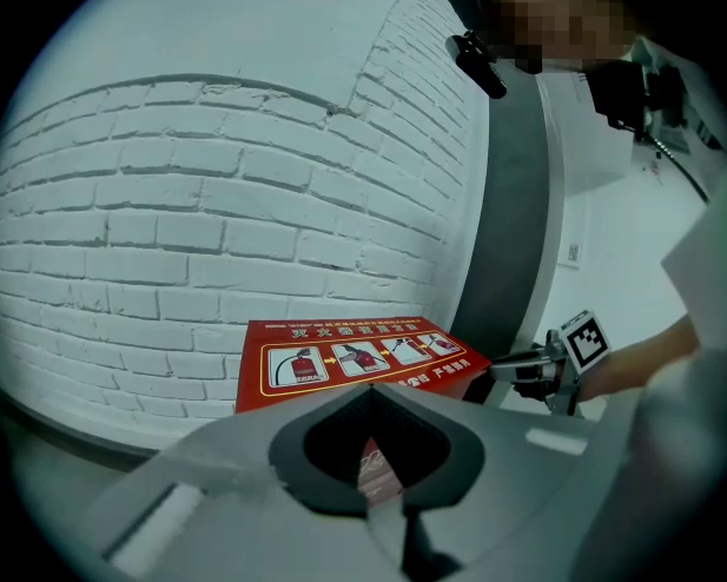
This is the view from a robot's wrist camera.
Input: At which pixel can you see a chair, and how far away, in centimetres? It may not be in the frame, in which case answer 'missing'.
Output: missing
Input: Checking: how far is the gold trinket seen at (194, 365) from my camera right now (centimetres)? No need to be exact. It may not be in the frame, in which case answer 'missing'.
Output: missing
Input: How far is the point at (212, 403) located from the point at (289, 362) (centimetres)? No need to be exact.
Output: Approx. 33 centimetres
Input: Depth-wise, which is further back, the box seen at (348, 352) or the point at (363, 269)? It may not be in the frame, in which case answer 'missing'.
Output: The point at (363, 269)
